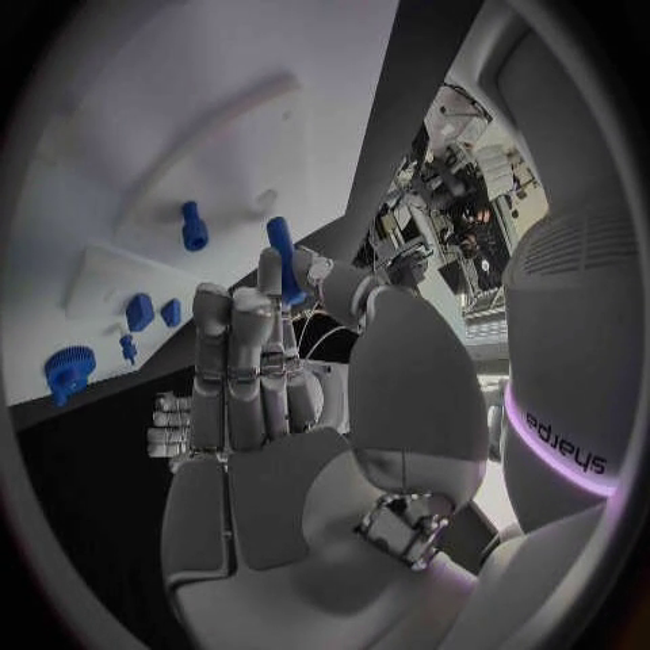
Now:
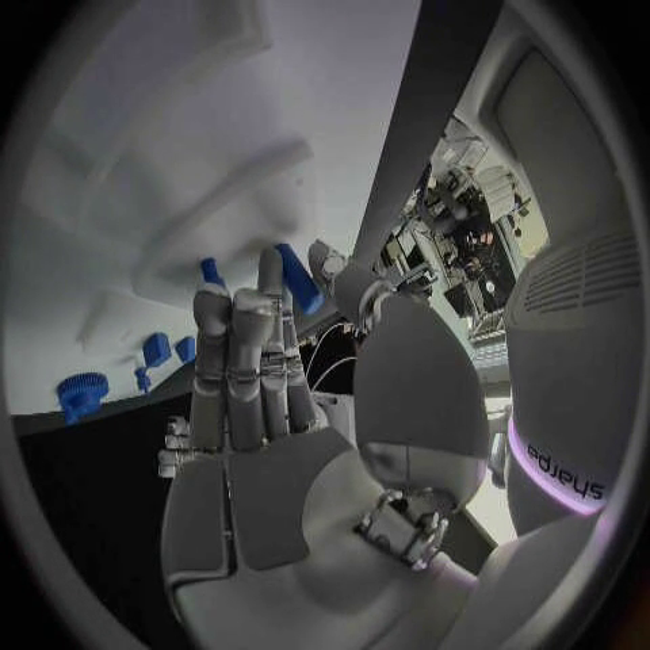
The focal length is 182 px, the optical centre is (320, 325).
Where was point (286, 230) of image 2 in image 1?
[273, 175]
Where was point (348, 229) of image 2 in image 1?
[341, 182]
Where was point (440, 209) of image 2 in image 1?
[437, 184]
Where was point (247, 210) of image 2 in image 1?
[231, 146]
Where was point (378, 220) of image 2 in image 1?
[372, 176]
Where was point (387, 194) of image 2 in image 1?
[382, 147]
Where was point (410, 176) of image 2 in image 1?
[407, 130]
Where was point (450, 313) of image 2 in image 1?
[444, 292]
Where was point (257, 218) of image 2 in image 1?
[243, 157]
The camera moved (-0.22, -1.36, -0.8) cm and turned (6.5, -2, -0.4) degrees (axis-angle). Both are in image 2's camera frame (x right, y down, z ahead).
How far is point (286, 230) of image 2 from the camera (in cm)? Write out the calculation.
In image 1: (273, 175)
Lens distortion: too large to triangulate
Estimated depth ~ 11.5 cm
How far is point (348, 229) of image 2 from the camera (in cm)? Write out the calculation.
In image 1: (341, 182)
Lens distortion: too large to triangulate
Estimated depth ~ 16.5 cm
